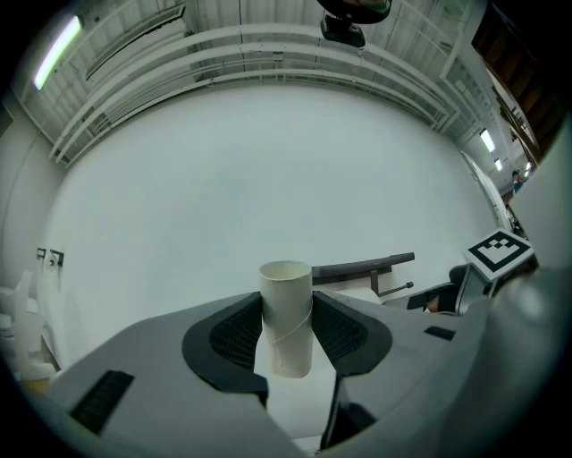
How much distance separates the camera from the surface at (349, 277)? It's about 33.7 cm away.
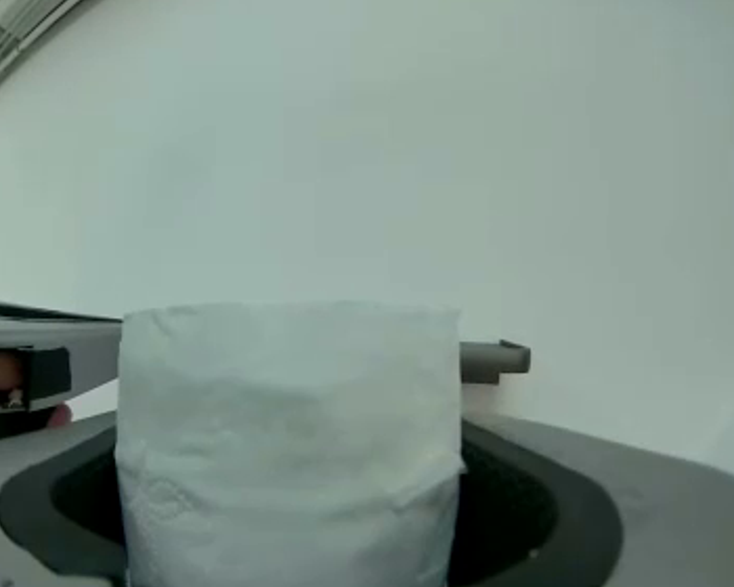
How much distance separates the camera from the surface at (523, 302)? It's about 36.7 cm away.
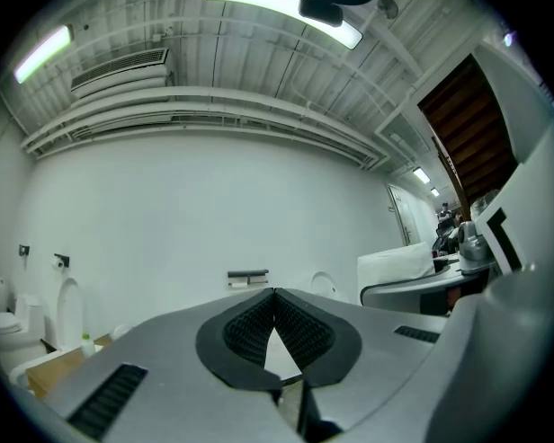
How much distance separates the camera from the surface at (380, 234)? It's about 186.4 cm away.
